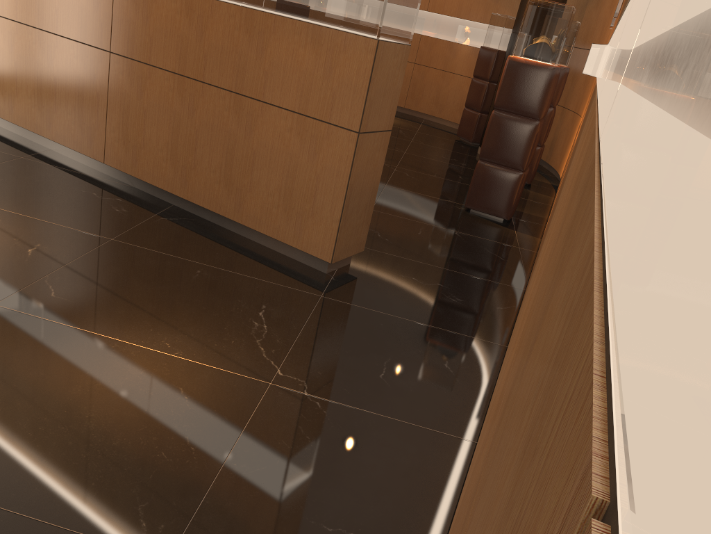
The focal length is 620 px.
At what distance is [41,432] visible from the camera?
2.16 meters

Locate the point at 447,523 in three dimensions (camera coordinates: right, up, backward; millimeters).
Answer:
(324, -900, -2165)

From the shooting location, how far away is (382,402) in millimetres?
2766

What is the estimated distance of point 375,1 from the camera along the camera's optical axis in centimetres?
332

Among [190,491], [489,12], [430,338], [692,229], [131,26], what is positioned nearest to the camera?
[692,229]

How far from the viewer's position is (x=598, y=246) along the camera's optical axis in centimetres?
42

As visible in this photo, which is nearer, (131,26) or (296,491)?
(296,491)

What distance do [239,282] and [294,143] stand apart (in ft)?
3.04

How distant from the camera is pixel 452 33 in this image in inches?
436

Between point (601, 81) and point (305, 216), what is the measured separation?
1.86 metres

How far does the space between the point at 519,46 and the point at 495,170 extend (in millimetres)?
1124

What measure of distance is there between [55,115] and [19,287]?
244 cm

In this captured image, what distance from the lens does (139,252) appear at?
12.0 feet

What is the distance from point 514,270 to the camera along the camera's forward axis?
478 cm

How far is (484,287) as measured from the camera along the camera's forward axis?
4.33m

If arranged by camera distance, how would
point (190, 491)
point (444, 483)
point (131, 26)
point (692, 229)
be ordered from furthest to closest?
point (131, 26), point (444, 483), point (190, 491), point (692, 229)

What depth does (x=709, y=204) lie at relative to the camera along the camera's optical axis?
0.18 meters

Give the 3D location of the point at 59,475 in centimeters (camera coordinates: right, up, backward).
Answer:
(-96, -68, -199)

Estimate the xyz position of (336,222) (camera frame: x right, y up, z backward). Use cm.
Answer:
(-12, 27, -377)

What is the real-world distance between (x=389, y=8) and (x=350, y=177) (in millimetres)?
950

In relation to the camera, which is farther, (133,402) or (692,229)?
(133,402)

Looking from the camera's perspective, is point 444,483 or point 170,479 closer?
point 170,479

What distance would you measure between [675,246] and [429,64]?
1189 centimetres
